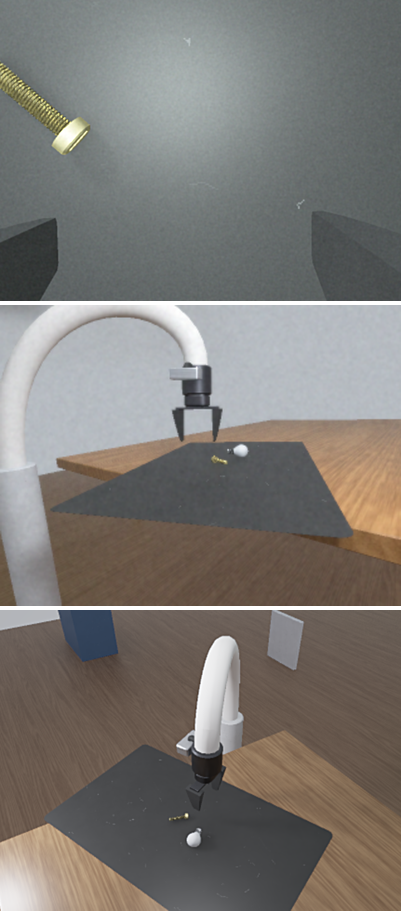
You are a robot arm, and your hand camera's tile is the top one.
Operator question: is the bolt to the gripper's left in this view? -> Yes
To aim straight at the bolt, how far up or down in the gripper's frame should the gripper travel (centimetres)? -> Up: 3.9 cm
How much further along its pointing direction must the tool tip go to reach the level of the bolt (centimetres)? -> 3.7 cm
